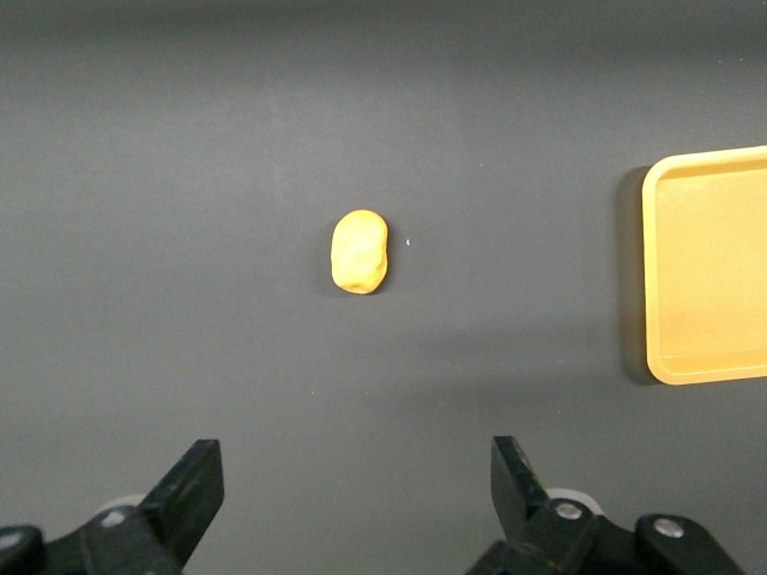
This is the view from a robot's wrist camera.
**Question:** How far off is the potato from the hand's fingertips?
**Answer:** 361 millimeters

